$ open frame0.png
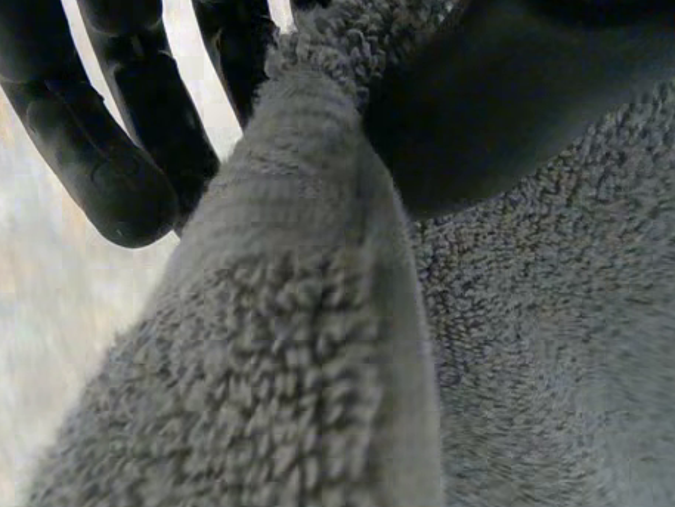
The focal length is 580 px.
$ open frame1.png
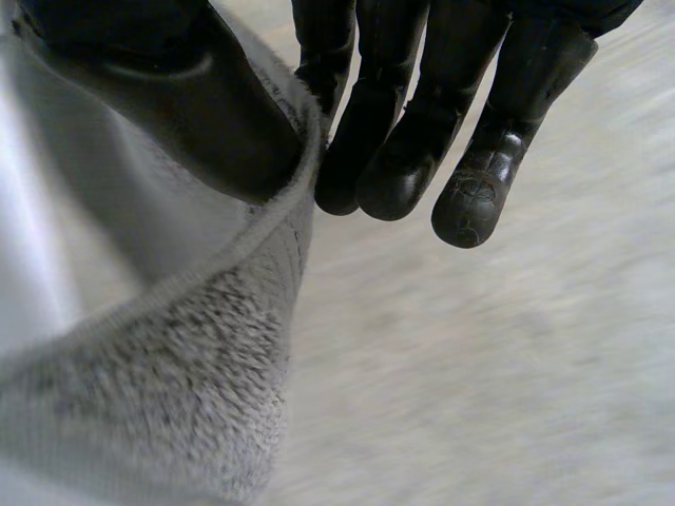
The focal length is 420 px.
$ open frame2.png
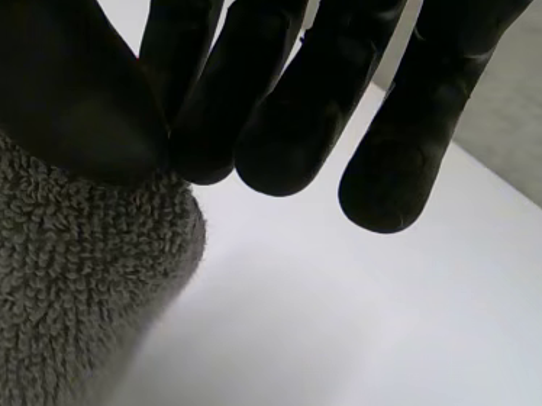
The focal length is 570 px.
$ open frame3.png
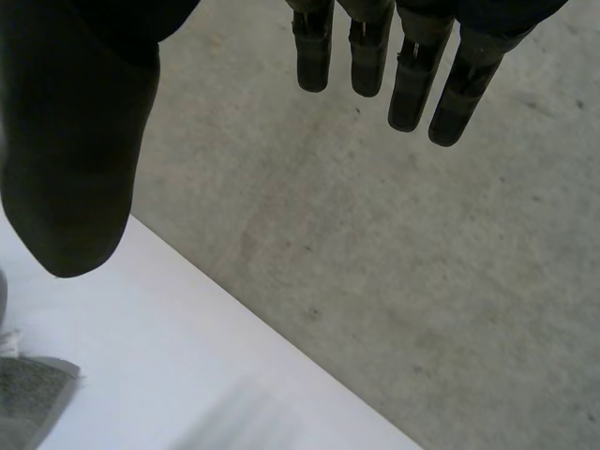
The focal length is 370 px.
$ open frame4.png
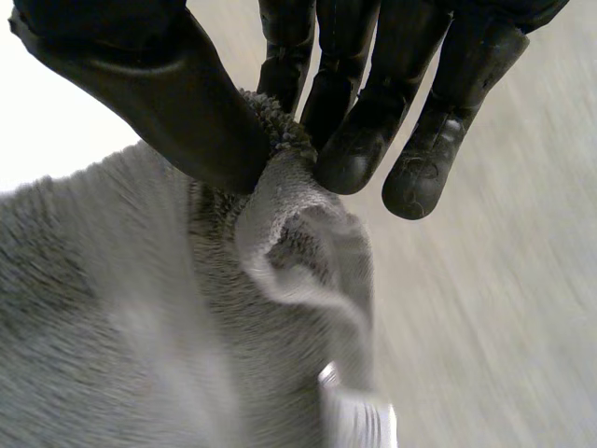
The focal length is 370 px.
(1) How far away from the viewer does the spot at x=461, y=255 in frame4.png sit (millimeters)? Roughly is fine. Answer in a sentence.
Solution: I'd estimate 547mm.
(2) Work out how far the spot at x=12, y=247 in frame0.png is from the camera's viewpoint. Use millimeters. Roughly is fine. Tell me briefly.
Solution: Somewhere near 609mm.
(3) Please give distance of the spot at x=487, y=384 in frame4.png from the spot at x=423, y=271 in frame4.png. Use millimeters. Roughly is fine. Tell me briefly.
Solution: Straight line: 179mm.
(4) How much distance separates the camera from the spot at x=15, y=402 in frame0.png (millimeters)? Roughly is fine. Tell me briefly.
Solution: Close to 604mm.
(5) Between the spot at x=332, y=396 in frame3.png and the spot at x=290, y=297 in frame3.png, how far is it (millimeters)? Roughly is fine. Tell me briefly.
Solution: About 184mm, straight-line.
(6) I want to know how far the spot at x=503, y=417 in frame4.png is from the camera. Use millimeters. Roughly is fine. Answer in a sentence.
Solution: The camera is 509mm from the spot at x=503, y=417 in frame4.png.
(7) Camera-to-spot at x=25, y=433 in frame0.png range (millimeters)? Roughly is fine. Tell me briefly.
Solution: Maybe 605mm.
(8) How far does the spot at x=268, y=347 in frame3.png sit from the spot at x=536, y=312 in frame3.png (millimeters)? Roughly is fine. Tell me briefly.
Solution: 436mm
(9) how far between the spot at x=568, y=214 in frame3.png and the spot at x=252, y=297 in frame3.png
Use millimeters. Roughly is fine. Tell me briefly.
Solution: Around 549mm.
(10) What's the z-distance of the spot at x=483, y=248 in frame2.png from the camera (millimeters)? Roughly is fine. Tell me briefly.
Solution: 544mm from the camera.
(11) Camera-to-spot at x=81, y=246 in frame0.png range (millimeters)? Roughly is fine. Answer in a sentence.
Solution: The depth is 629mm.
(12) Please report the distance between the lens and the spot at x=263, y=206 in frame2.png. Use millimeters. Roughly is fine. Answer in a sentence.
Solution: I'd say 449mm.
